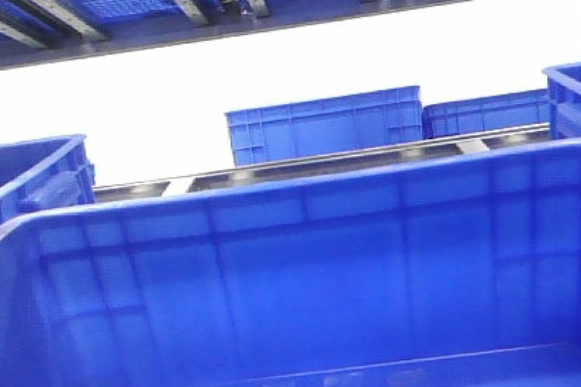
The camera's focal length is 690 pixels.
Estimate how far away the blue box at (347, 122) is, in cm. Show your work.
Physical span ≈ 42.6 cm
Edges: (231, 139), (420, 112)
Span in pixels = √((420 - 231)² + (139 - 112)²) = 191 px
Distance = focal length × physical span / span in pixels = 690 × 42.6 / 191 = 153.9 cm
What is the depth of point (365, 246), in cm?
51.1
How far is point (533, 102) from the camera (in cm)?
185.0
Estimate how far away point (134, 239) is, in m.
0.511
